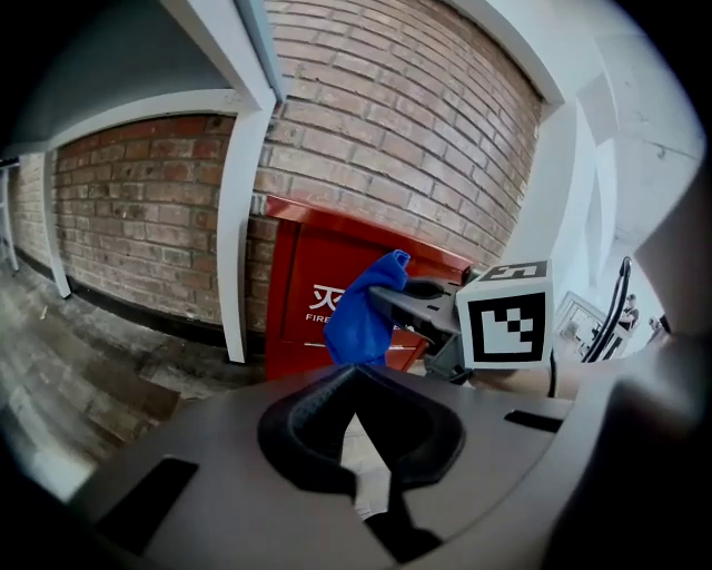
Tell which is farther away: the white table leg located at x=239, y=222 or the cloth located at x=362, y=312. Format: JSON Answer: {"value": "white table leg"}
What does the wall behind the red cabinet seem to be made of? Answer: It seems to be made of bricks with mortar between them.
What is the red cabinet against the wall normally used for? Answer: Storing firefighting equipment
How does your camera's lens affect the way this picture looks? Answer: The wide fisheye view bends straight lines into curves and leaves the corners dark.
